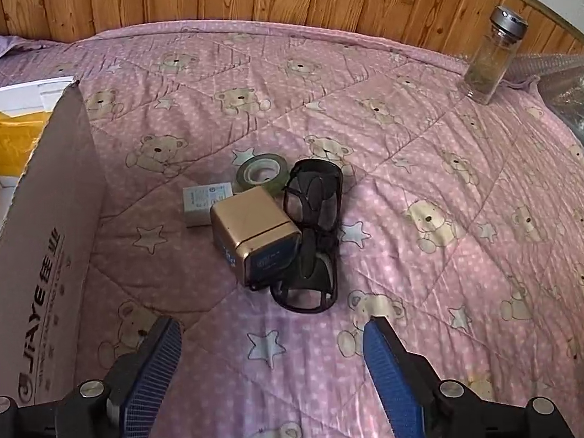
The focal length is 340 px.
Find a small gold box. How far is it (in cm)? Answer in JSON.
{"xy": [254, 233], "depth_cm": 23.1}
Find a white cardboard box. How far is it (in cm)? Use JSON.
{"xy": [9, 335], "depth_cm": 12.3}
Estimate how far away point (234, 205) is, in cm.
24.4
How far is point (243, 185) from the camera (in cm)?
30.7
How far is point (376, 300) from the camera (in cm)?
26.5
